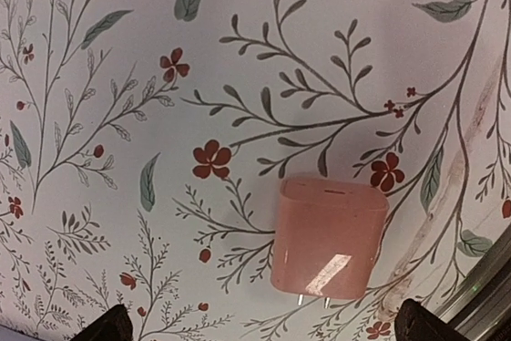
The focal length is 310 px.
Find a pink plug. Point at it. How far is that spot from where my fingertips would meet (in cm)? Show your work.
Where the fingertips would meet: at (263, 324), depth ~ 9.3 cm
Pink plug: at (330, 222), depth ~ 10.8 cm
Ahead = object depth - fingertip depth = 10.8 - 9.3 = 1.5 cm
Right of the fingertips ~ 2.4 cm
Down from the fingertips ~ -3.2 cm
Straight-line distance = sqrt(ahead**2 + right**2 + down**2) = sqrt(1.5**2 + 2.4**2 + (-3.2)**2) = 4.3 cm
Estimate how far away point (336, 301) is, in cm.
14.7
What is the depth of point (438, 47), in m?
0.108
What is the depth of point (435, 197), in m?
0.125
